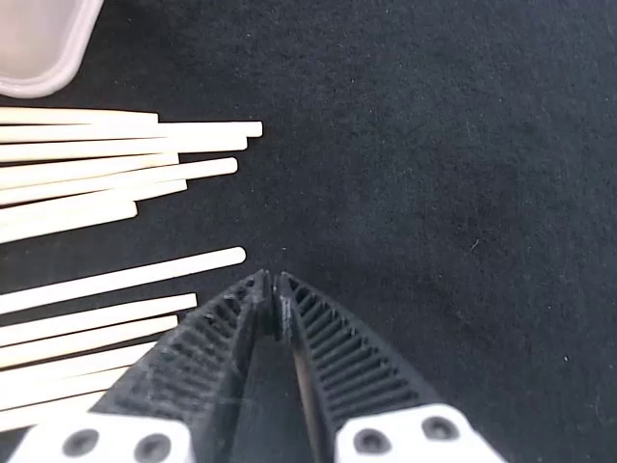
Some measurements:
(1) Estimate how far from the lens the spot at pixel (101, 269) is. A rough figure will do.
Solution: approximately 15 centimetres
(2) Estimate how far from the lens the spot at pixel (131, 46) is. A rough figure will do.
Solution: approximately 18 centimetres
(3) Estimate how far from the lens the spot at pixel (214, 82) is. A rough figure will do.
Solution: approximately 18 centimetres
